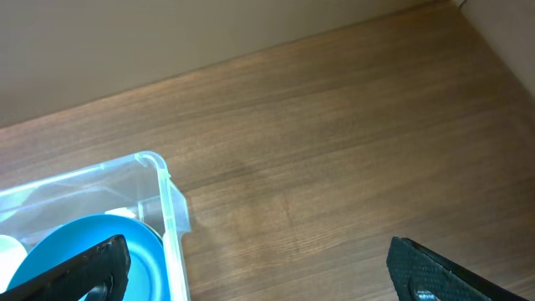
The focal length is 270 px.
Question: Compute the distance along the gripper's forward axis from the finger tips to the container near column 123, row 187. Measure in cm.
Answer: 24.2

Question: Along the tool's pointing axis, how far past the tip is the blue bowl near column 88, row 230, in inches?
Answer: 8.5

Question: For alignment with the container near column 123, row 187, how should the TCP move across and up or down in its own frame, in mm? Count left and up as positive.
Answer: +196, -130

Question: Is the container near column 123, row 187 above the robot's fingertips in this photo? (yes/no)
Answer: yes

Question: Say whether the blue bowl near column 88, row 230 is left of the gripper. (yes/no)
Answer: yes

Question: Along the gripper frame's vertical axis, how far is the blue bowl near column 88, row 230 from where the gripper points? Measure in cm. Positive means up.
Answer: -18.3

